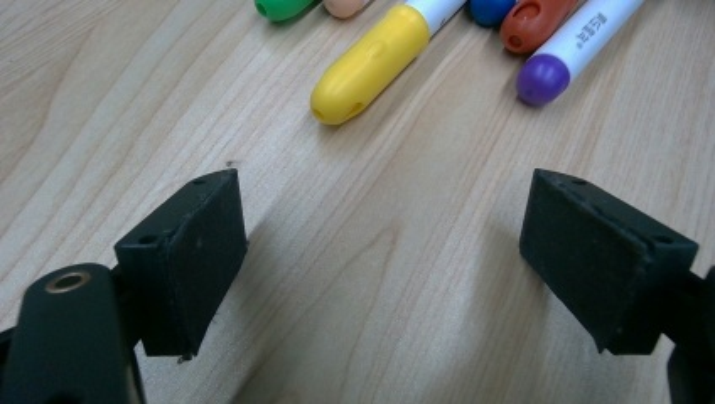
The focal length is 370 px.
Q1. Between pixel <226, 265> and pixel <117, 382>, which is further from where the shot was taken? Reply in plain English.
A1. Farther: pixel <226, 265>

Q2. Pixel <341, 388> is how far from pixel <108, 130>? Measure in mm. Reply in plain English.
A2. Looks like 106 mm.

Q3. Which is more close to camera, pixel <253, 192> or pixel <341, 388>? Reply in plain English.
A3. That's pixel <341, 388>.

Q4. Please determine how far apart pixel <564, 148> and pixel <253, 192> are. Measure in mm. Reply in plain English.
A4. Best guess: 97 mm.

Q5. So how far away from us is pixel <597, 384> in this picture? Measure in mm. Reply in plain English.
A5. About 88 mm.

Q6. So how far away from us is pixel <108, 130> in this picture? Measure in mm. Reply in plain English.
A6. 116 mm, roughly.

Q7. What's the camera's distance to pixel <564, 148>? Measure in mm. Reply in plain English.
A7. Roughly 115 mm.

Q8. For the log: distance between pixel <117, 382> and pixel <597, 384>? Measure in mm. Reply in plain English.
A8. Looks like 100 mm.

